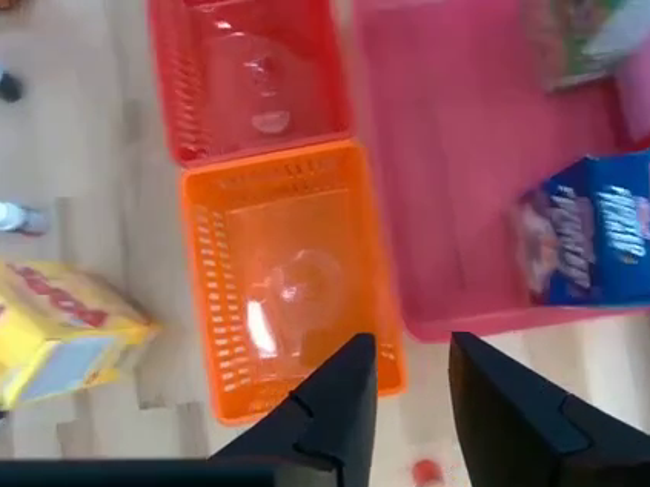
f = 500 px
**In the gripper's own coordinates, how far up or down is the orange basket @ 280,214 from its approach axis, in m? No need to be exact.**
The TCP, moving up or down in the tool frame to center on the orange basket @ 280,214, needs to go 0.03 m down.

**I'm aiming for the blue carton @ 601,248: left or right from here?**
Relative to the end effector, the blue carton @ 601,248 falls on the right.

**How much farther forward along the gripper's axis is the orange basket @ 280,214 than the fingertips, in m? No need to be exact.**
The forward distance from the fingertips along the gripper's pointing direction to the orange basket @ 280,214 is 0.25 m.

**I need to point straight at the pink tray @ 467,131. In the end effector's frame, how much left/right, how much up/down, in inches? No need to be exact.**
The alignment correction needed for the pink tray @ 467,131 in the tool frame is 2 in to the right and 1 in up.

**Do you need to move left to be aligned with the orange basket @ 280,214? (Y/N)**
Y

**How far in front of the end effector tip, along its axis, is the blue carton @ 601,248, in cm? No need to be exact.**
The gripper's remaining advance to be level with the blue carton @ 601,248 is 12 cm.

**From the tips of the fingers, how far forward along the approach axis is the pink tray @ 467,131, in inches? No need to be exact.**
In the gripper's forward direction, the gap from the tips to the pink tray @ 467,131 measures 11 in.

